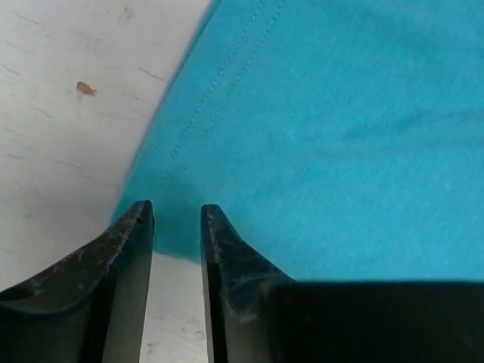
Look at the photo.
Only counting the approach direction, the teal cloth at x=367, y=98 is forward of the fingertip plane by 33 millimetres.
The arm's lateral step to align the jaws with the teal cloth at x=367, y=98 is 65 millimetres to the right.
